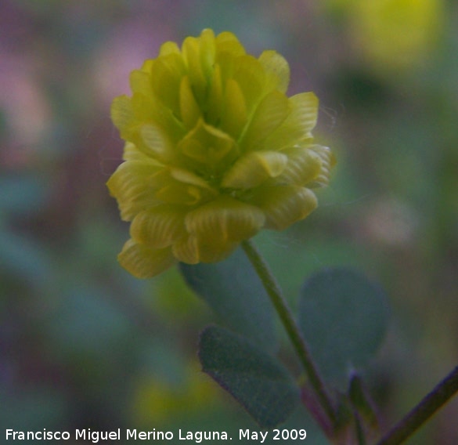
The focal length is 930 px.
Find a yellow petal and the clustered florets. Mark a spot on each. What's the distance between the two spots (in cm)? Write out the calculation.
Yellow petal: at (224, 220), depth ≈ 4.3 cm
Clustered florets: at (210, 152), depth ≈ 4.4 cm
Difference in the image plane ≈ 0.3 cm
Depth difference = 4.4 - 4.3 = 0.1 cm
Distance = √(difference in the image plane² + depth difference²) = √(0.3² + 0.1²) = 0.3 cm
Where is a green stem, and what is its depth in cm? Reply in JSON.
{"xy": [290, 327], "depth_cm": 4.8}
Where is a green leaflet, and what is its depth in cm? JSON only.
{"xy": [342, 321], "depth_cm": 5.8}
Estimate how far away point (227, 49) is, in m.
0.045
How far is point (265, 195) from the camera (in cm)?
4.5
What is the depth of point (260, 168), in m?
0.043
